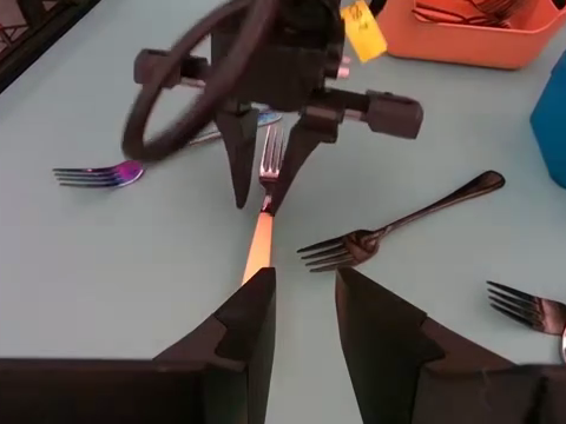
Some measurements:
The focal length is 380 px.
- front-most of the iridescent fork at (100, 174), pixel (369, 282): Pixel (369, 282).
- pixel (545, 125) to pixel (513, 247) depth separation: 6.6 cm.
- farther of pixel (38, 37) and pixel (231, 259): Pixel (38, 37).
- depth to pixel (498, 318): 26.1 cm.
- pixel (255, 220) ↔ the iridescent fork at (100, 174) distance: 13.2 cm.
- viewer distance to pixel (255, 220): 29.6 cm.
